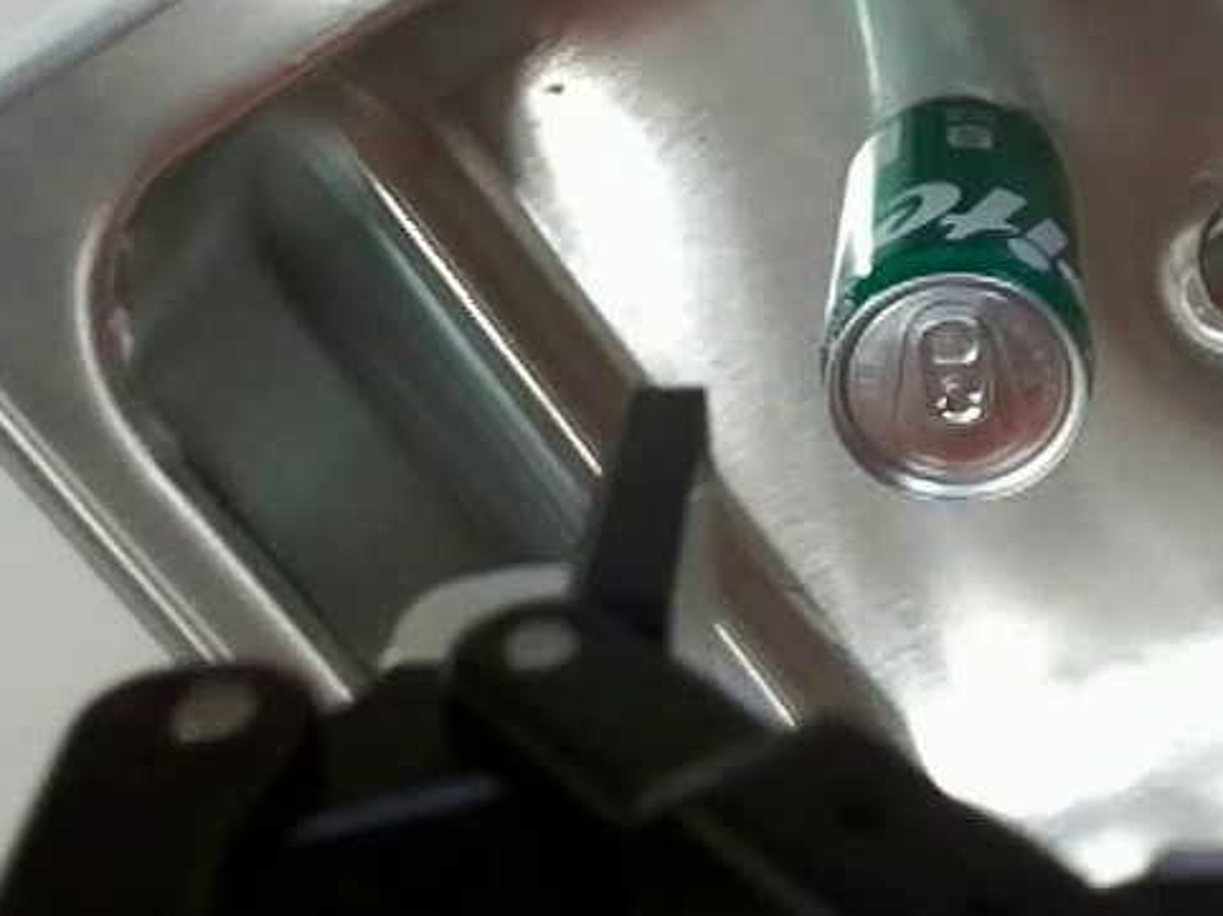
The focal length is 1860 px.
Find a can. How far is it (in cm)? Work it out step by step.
Location: (952, 331)
Edge pixels: (830, 295), (1082, 295)
Size in pixels = 1082 - 830 = 252 px
Actual size ≈ 5.1 cm
Distance from the camera = focal length × actual size / size in pixels = 1860 × 5.1 / 252 = 37.6 cm
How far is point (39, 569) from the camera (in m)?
0.417
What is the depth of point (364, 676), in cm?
40.9
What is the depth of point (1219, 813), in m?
0.516
